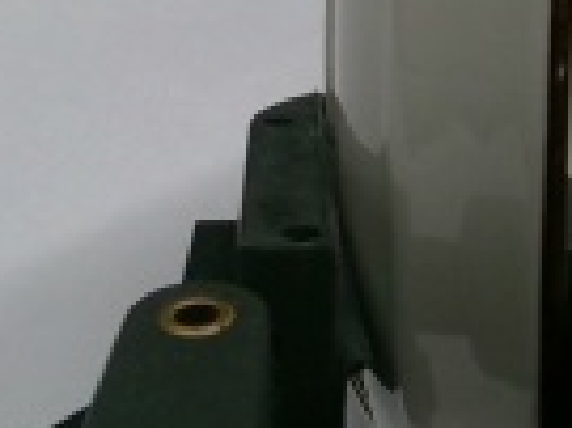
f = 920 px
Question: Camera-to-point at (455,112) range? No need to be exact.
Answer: It's about 3 in away.

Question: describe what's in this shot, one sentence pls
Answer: A dark green-black part with holes, one of them ringed in a brassy metal, stands against a glossy grey upright surface with a pale, plain background on the left.

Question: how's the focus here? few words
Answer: Soft and blurry, low detail

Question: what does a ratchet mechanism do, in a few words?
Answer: Allows motion in one direction only

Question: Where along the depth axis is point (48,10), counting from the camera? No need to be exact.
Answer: Estimated at 13 in.

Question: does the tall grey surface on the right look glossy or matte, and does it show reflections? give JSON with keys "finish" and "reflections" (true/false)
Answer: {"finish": "glossy", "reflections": true}

